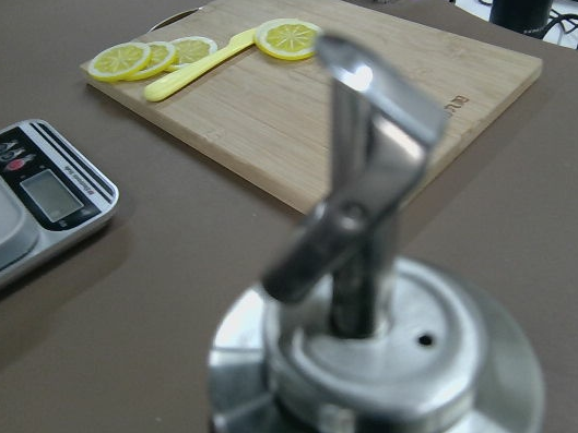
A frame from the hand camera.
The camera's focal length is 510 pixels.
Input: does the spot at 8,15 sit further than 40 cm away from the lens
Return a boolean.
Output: True
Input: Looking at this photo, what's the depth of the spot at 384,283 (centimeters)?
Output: 12.6 cm.
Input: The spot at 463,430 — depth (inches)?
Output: 5.0 in.
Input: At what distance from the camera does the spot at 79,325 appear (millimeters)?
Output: 288 mm.
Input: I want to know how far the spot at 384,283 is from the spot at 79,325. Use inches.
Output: 8.7 in.
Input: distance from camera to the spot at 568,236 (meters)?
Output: 0.295 m.
